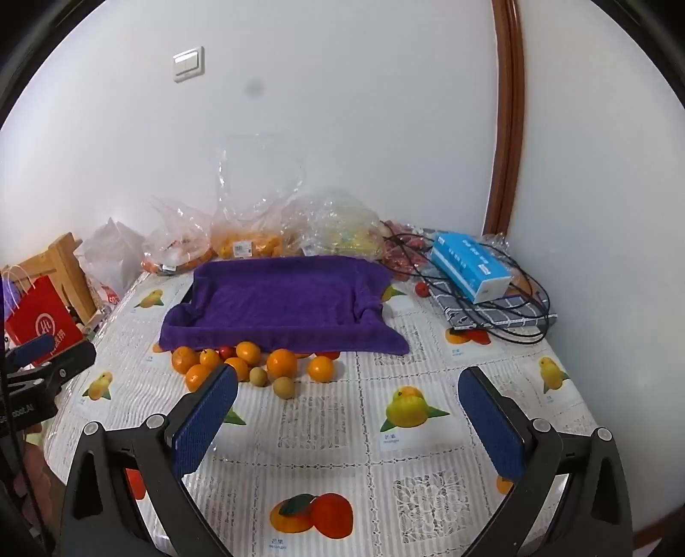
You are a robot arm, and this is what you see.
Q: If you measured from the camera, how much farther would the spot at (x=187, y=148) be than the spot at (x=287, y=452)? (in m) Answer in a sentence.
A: Along the optical axis, the spot at (x=187, y=148) is offset behind the spot at (x=287, y=452) by 0.271 m.
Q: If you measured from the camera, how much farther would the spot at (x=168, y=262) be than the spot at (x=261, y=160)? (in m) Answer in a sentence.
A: Along the optical axis, the spot at (x=168, y=262) is offset behind the spot at (x=261, y=160) by 0.071 m.
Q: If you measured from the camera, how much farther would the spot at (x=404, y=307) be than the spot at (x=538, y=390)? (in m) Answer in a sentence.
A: Along the optical axis, the spot at (x=404, y=307) is offset behind the spot at (x=538, y=390) by 0.159 m.
